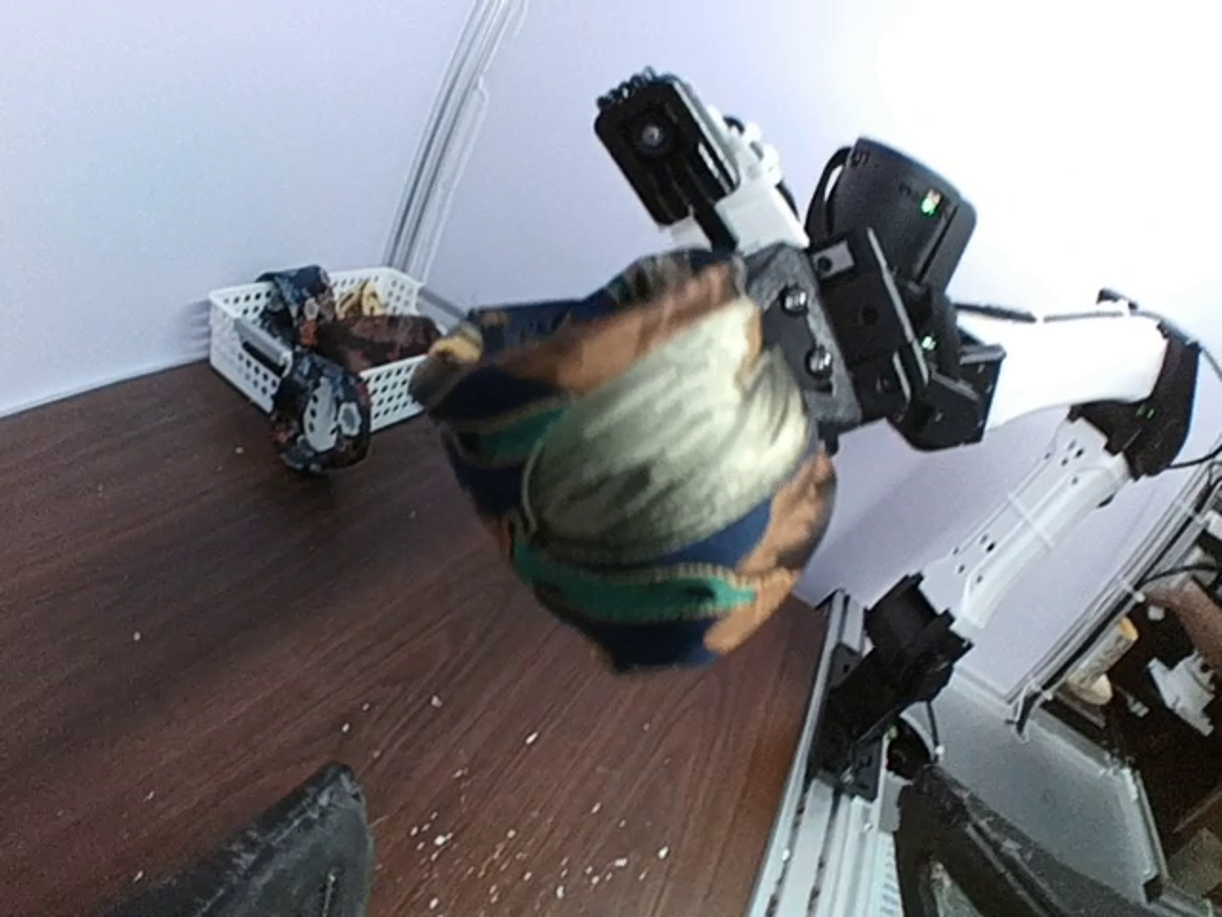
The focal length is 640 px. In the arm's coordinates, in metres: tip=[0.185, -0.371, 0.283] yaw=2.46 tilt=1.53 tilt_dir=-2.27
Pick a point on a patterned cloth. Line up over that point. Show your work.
Patterned cloth: pixel (634, 449)
Going straight down, the gripper lands: below the picture
Offset right in the picture ~ -0.021 m
Offset up in the picture ~ 0.024 m
Picture right, in the arm's axes = (cos(yaw), sin(yaw)) = (cos(2.46), sin(2.46)) = (-0.777, 0.630)
Picture up, in the arm's axes = (-sin(yaw), cos(yaw)) = (-0.630, -0.777)
Move = offset right * picture right + offset up * picture up = -0.021 * (-0.777, 0.630) + 0.024 * (-0.630, -0.777) = (0.001, -0.032) m
Goal = tip + move = (0.185, -0.371) + (0.001, -0.032) = (0.186, -0.403) m
Length of the move = sqrt(0.001**2 + (-0.032)**2) = 0.032 m
Lined up before moving (within 0.02 m)? 0.032 >= 0.02, so no
